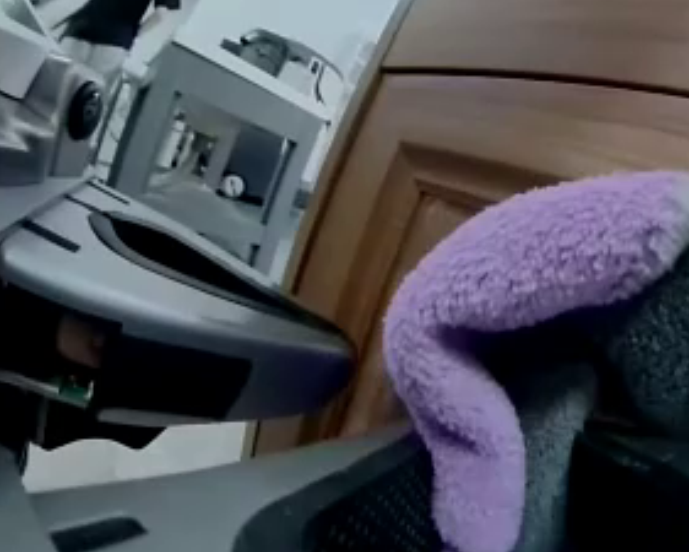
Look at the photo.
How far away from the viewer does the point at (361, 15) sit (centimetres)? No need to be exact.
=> Around 338 cm
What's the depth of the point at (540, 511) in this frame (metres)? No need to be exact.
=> Around 0.07 m
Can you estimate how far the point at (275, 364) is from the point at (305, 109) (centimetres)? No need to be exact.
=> Around 89 cm
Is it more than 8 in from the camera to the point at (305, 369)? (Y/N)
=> N
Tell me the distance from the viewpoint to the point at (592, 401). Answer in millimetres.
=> Around 74 mm
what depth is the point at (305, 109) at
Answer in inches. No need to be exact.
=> Around 35 in
